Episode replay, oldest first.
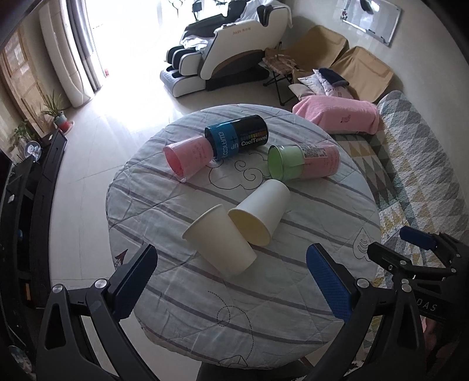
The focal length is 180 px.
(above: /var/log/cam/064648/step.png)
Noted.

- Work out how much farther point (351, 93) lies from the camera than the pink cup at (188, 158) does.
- Approximately 757 millimeters
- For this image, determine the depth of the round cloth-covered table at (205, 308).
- Approximately 222 millimeters
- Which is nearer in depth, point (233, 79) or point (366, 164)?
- Point (366, 164)
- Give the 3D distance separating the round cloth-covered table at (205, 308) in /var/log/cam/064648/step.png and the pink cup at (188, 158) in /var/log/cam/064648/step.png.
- Approximately 229 millimeters
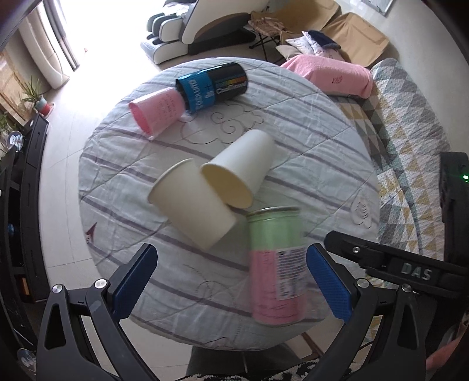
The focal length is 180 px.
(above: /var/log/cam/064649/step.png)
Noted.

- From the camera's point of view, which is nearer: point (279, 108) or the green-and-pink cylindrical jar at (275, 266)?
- The green-and-pink cylindrical jar at (275, 266)
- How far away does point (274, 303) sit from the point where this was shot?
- Approximately 157 millimeters
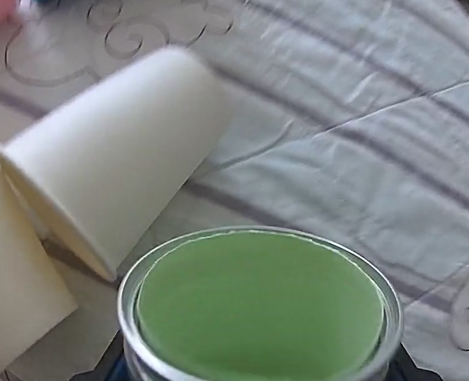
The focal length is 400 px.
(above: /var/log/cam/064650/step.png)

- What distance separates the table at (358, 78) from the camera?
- Approximately 231 millimeters
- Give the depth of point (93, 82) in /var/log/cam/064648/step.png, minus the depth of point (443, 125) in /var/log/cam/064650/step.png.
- 1326 millimeters
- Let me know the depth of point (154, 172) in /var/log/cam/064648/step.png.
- Approximately 317 millimeters
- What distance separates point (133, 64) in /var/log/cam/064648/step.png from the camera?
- Approximately 1969 millimeters
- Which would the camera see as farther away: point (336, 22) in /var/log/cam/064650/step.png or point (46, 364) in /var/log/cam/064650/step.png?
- Point (336, 22) in /var/log/cam/064650/step.png
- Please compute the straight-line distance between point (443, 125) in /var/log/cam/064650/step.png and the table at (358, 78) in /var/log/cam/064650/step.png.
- Approximately 65 millimeters
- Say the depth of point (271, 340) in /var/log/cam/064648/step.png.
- Approximately 201 millimeters
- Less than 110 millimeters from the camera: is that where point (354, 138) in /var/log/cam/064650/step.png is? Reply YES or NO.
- NO
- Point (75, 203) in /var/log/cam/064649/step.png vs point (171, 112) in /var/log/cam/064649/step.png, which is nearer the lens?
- Point (171, 112) in /var/log/cam/064649/step.png
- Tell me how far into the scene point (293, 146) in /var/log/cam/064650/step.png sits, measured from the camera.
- Approximately 211 millimeters
